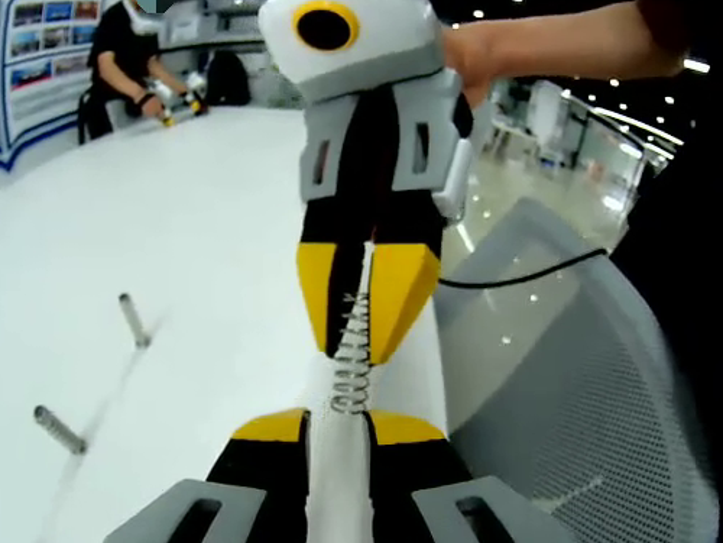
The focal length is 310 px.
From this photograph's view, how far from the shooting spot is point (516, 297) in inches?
10.76

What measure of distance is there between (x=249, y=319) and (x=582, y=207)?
4.643 meters

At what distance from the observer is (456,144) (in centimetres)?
11.2

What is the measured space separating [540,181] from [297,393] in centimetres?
474.6

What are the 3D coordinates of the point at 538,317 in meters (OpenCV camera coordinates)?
(0.163, 0.042, 0.245)

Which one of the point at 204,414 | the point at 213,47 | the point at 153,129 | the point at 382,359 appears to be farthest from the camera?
the point at 213,47

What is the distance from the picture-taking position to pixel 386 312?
0.111m

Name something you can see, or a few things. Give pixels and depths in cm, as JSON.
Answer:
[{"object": "spring", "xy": [353, 354], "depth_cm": 11.9}]

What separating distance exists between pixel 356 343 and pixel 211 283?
0.247 metres

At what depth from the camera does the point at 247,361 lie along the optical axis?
0.241 meters

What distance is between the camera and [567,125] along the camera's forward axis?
4.280m

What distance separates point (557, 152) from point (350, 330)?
617.2 centimetres

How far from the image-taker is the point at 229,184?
0.526 meters

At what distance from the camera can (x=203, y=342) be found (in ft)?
0.798

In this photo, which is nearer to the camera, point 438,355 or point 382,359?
point 382,359

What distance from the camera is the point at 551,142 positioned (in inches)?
176.92

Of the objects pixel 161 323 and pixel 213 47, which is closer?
pixel 161 323

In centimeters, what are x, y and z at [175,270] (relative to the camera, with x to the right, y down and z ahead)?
(-21.5, -0.1, 31.0)
